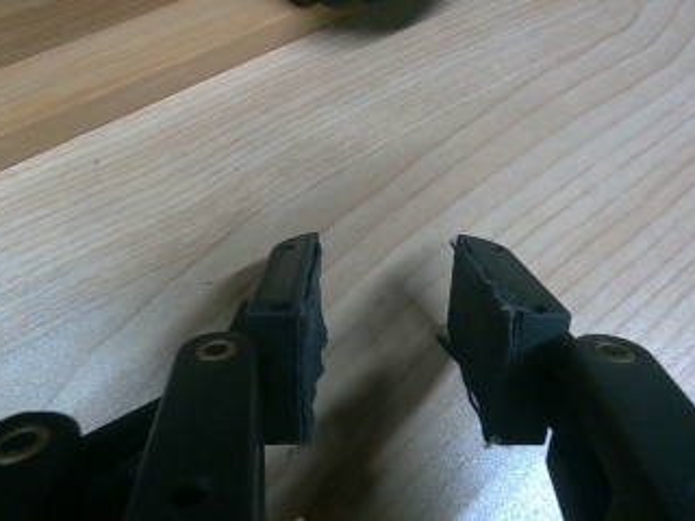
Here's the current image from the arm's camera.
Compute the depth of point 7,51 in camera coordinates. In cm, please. 12.5 centimeters
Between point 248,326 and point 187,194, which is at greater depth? Point 187,194
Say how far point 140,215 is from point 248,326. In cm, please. 6.2 centimeters
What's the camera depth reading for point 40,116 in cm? 11.4 centimeters
